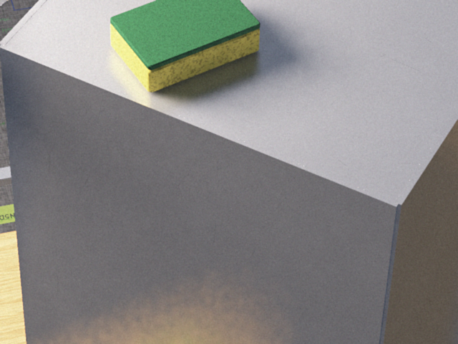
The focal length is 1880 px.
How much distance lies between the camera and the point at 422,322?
70.70 inches

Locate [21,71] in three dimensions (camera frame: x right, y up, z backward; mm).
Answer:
(-184, 89, -1668)

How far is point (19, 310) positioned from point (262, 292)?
27.91 inches

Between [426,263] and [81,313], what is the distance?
0.370m

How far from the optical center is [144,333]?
6.052ft

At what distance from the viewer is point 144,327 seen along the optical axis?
1838 millimetres

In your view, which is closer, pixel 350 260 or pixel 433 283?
pixel 350 260

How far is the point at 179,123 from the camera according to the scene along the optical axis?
5.274 feet

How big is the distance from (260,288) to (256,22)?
9.61 inches

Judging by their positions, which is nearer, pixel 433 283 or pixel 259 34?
pixel 259 34

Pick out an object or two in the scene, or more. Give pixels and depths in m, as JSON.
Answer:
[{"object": "sponge", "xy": [182, 38], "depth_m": 1.626}]

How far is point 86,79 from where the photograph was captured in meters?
1.636

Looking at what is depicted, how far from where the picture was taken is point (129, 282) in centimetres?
180.0

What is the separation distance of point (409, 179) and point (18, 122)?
382mm

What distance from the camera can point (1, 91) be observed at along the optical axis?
3968mm

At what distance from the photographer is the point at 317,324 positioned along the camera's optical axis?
1697mm

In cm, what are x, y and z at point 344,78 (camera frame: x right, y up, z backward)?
(10.1, 8.2, -164.4)

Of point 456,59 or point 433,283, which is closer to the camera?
point 456,59
